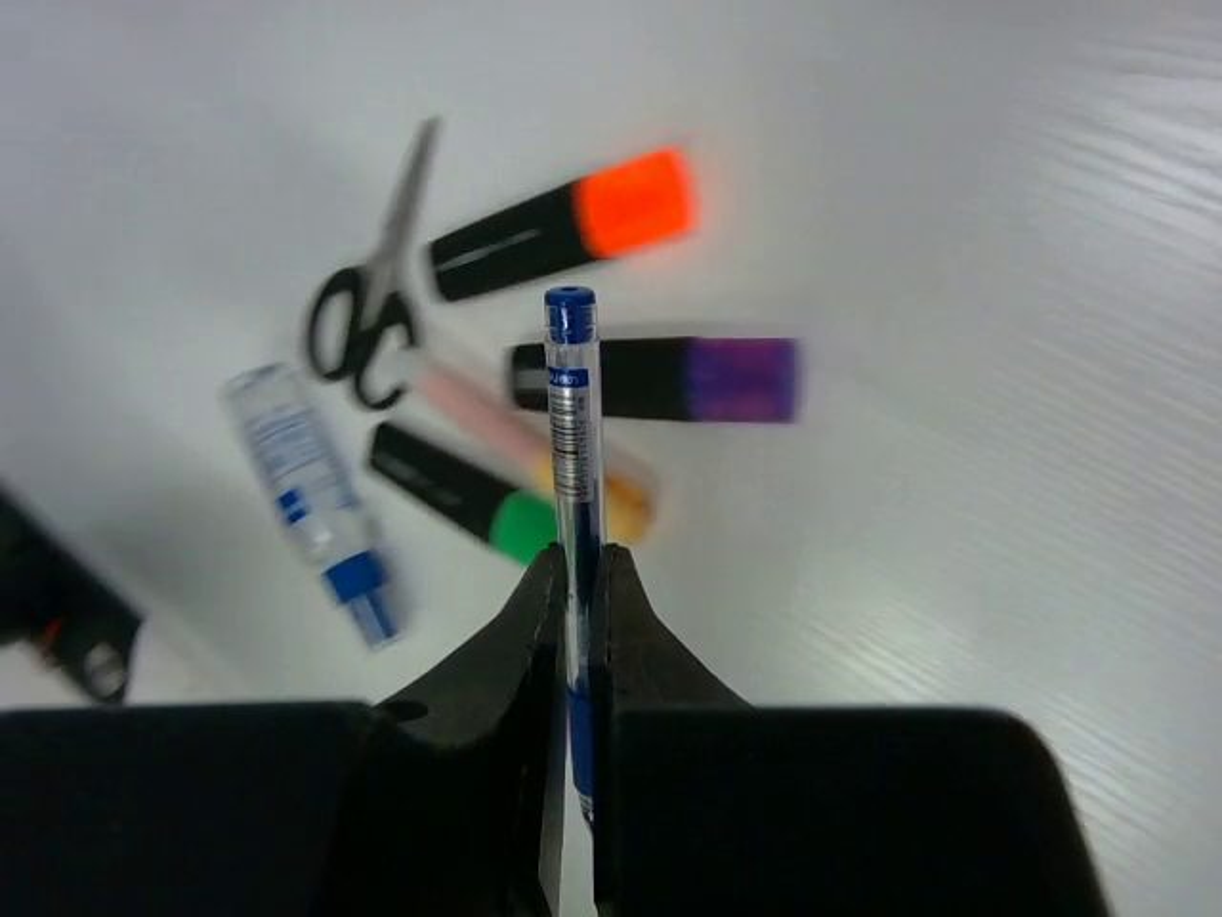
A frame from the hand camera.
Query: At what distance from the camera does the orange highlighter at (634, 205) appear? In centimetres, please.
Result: 23.5cm
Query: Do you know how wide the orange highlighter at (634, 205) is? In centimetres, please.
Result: 2.5cm
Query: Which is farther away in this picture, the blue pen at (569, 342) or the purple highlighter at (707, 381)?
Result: the purple highlighter
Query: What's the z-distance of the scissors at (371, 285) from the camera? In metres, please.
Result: 0.308m
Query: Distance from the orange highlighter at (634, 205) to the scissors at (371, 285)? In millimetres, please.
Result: 128mm
